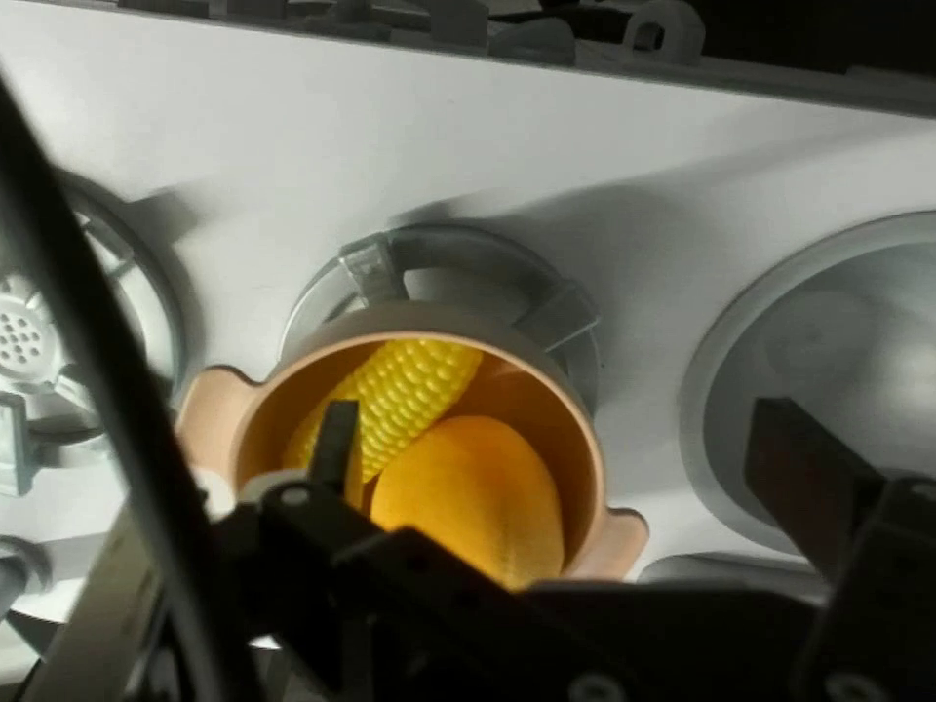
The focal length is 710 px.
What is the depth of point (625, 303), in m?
0.277
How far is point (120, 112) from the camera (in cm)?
25.4
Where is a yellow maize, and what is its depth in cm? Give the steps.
Pixel: (421, 390)
Edge pixels: (351, 374), (412, 441)
Span in pixels = sqrt((412 - 351)**2 + (441 - 374)**2) = 91 px
Real span ~ 3.0 cm
Distance from the camera = focal length * real span / span in pixels = 710 * 3.0 / 91 = 23.4 cm
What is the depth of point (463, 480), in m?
0.222
